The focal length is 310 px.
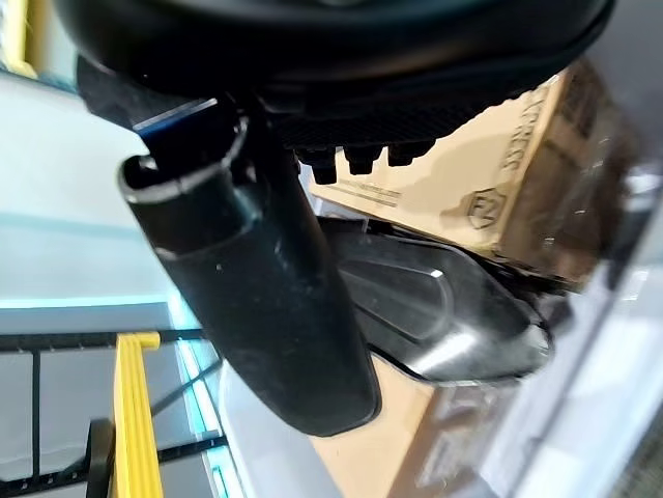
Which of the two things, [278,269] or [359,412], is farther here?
[359,412]

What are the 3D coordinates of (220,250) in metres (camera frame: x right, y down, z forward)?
(-0.021, -0.002, 0.060)

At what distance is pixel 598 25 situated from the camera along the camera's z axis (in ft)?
0.152

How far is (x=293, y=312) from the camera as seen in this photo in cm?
7.1

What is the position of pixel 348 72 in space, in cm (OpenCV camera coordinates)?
(0.3, -2.9, 4.9)

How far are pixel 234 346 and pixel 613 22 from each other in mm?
256

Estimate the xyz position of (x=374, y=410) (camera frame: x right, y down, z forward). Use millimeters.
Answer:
(14, 49, 101)

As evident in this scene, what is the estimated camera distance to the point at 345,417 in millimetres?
97

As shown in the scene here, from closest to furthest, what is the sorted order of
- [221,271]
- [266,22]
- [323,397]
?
[266,22] < [221,271] < [323,397]

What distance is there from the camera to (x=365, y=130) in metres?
0.064

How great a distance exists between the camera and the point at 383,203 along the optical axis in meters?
0.280

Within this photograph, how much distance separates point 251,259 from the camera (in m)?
0.062

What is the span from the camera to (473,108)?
59mm

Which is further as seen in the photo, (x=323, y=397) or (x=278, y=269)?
(x=323, y=397)

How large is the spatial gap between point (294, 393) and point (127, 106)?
0.247ft

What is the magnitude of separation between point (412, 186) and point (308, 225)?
0.205 meters

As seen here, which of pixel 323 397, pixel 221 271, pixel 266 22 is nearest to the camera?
pixel 266 22

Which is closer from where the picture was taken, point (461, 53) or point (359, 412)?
point (461, 53)

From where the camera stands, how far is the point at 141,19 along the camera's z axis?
0.041 metres

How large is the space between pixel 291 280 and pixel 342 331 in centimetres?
2.2

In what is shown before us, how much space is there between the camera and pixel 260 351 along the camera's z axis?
76 mm

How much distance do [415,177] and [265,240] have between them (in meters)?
0.218

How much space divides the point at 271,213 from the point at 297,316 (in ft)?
0.082
